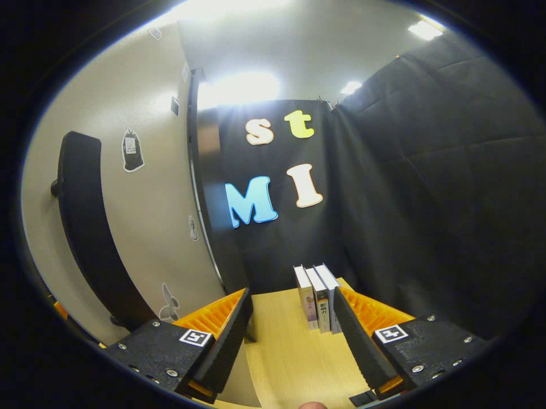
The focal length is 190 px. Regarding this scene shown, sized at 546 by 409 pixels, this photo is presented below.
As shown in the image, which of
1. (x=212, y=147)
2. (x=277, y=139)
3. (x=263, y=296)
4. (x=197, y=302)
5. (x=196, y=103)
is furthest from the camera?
(x=277, y=139)

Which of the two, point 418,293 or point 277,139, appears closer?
point 418,293

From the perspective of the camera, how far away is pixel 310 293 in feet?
1.41

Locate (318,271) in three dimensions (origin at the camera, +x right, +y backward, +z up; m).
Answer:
(0.132, -0.497, -0.226)

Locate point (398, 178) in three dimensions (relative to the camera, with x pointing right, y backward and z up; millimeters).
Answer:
(604, -717, 151)

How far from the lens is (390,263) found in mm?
749

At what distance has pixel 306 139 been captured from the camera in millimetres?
1232

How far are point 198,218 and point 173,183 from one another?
0.12m

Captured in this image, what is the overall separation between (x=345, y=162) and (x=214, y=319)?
3.812ft

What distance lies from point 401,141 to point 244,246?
1.01 meters

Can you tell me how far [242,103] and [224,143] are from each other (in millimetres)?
552

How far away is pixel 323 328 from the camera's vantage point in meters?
0.42

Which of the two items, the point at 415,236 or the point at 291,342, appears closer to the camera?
the point at 291,342

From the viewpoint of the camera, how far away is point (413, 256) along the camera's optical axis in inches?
25.26

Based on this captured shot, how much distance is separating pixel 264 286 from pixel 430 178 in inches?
39.61

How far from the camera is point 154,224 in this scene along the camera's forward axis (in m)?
0.19

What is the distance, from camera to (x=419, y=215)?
24.20 inches

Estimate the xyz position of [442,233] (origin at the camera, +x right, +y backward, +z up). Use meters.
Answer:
(0.695, -0.494, -0.135)

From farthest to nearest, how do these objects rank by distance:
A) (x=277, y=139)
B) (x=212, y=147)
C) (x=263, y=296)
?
(x=277, y=139) → (x=263, y=296) → (x=212, y=147)

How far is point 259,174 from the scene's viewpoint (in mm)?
1113

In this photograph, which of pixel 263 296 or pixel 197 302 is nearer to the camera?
pixel 197 302

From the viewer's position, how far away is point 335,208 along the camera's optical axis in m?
1.05

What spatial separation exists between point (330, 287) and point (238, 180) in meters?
0.87
